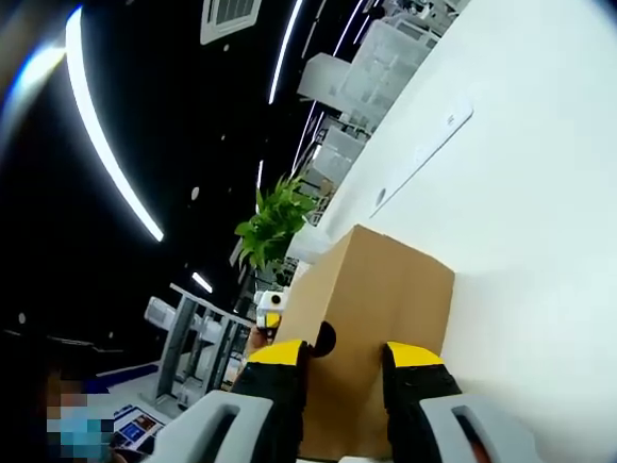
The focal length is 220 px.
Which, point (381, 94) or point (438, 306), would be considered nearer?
point (438, 306)

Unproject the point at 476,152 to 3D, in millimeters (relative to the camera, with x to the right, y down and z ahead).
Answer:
(187, -94, 191)

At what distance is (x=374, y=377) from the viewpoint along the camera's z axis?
9.8 centimetres

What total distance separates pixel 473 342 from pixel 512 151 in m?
0.17

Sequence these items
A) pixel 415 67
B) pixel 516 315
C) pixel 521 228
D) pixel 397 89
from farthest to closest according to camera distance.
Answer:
pixel 397 89
pixel 415 67
pixel 521 228
pixel 516 315

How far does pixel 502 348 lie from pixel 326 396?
10.8 cm

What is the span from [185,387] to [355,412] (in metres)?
2.42

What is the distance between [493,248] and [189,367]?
12.532 feet

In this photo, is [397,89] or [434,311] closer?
[434,311]

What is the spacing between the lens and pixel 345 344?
0.10 m

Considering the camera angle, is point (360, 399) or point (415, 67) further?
point (415, 67)

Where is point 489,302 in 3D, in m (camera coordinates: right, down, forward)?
(0.123, 0.048, 0.110)

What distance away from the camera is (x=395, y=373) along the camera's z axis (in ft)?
0.24

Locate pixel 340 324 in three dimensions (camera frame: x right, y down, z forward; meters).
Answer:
(0.016, 0.047, 0.105)

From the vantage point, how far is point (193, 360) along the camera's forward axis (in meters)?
2.75

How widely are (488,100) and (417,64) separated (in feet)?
2.39

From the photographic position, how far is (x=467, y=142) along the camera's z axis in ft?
0.70

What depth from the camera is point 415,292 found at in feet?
0.39

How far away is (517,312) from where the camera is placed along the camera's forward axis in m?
0.08

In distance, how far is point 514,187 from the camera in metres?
0.12

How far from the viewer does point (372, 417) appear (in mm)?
88

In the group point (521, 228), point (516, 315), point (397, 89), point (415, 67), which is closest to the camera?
point (516, 315)

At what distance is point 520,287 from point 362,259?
10.8 cm
